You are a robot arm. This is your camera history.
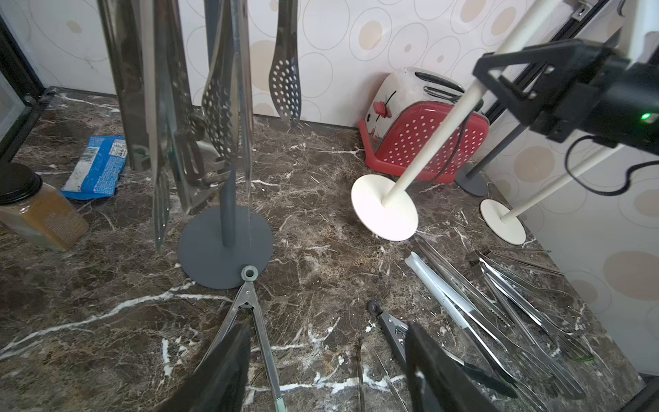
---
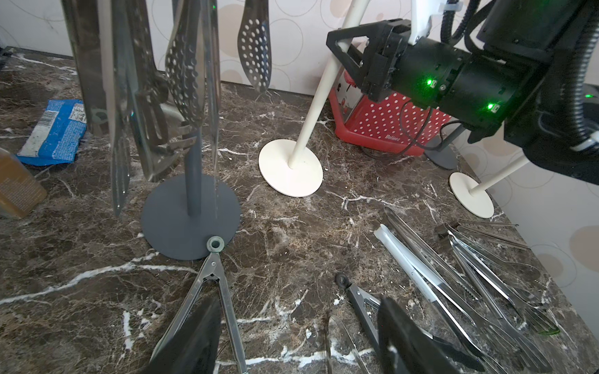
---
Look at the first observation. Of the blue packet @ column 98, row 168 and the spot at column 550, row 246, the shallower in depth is the blue packet @ column 98, row 168.
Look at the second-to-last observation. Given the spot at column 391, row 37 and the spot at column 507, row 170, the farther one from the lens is the spot at column 507, row 170.
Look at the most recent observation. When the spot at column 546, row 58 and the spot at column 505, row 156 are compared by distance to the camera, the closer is the spot at column 546, row 58.
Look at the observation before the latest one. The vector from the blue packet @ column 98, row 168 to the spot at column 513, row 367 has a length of 76cm.
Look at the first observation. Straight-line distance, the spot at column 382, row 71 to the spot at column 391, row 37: 8cm.
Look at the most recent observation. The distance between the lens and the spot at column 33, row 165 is 32cm.
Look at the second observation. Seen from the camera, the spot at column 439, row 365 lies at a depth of 6cm.
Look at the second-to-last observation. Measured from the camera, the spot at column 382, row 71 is 61cm away.
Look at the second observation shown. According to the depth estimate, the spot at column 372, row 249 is 44cm from the camera.
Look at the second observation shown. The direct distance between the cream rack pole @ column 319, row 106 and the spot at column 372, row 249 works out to 27cm.
